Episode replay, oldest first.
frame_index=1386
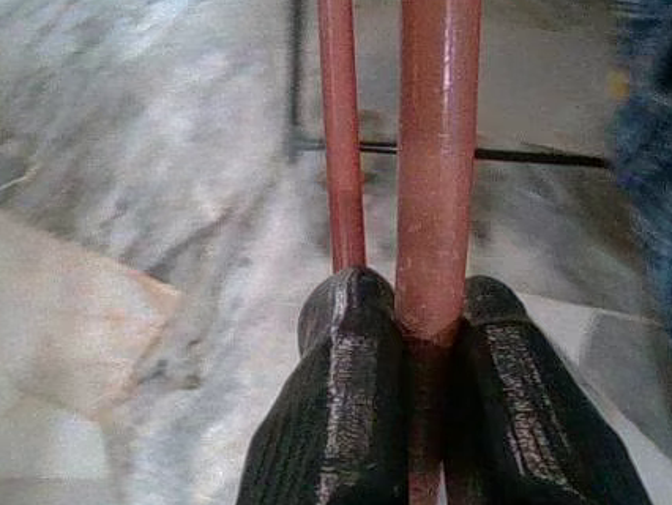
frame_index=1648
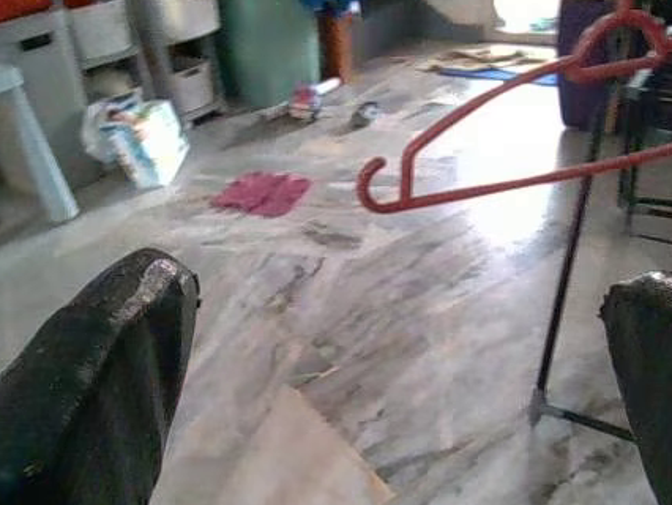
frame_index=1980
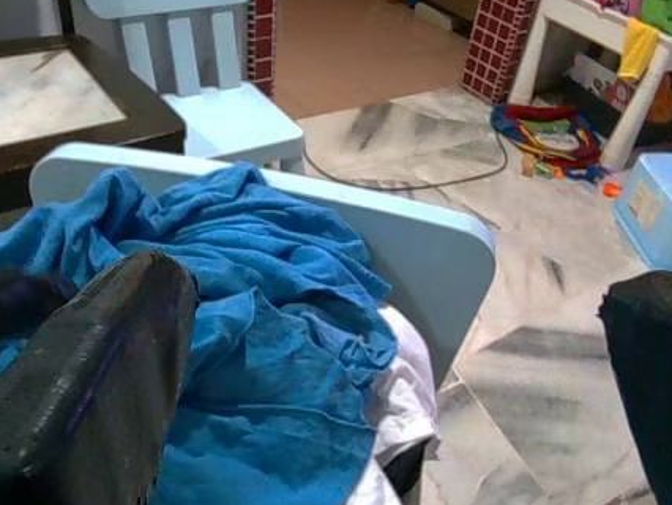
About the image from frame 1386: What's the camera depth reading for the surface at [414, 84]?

Approximately 7.4 cm

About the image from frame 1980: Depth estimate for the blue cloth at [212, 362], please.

Approximately 31.2 cm

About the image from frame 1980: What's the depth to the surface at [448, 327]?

Approximately 52.7 cm

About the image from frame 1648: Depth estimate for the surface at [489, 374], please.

Approximately 119.6 cm

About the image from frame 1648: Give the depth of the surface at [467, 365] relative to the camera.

Approximately 122.3 cm

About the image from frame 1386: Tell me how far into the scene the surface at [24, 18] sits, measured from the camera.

Approximately 114.1 cm

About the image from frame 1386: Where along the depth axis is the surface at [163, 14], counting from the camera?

Approximately 117.4 cm

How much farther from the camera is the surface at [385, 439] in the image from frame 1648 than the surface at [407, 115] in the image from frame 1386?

101.7 cm

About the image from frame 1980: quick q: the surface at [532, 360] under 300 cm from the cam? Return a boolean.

True

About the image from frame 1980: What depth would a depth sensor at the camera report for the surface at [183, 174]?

Approximately 50.5 cm

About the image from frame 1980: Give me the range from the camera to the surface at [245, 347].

Approximately 32.9 cm

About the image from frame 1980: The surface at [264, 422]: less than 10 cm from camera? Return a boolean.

False

